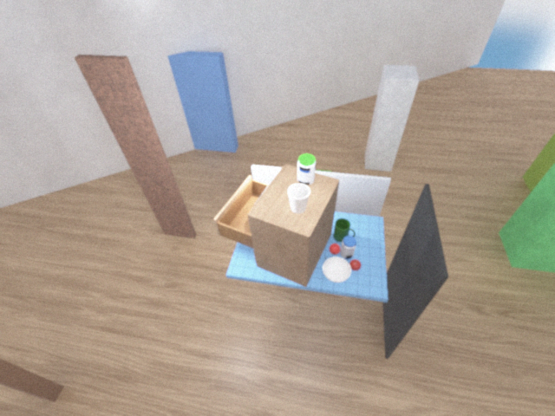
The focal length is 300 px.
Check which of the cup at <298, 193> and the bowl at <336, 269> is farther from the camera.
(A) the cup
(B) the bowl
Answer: B
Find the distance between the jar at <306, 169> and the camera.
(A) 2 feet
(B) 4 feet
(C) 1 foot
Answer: B
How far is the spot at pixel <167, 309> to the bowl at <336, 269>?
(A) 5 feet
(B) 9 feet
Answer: A
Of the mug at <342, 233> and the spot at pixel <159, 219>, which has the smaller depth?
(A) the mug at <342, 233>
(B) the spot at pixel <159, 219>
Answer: A
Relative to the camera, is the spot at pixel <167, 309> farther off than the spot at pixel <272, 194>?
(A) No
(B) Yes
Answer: B
